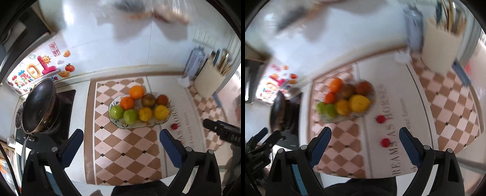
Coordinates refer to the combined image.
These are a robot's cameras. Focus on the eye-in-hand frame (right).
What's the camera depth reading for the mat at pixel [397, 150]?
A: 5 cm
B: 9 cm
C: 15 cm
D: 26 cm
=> D
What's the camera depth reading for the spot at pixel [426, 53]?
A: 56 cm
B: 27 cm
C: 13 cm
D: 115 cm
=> B
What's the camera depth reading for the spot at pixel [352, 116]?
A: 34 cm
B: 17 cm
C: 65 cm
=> A
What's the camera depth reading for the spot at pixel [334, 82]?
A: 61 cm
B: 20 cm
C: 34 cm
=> C
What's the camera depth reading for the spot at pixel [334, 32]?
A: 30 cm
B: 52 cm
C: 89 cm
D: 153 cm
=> A
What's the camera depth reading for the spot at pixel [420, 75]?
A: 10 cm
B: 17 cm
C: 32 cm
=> C
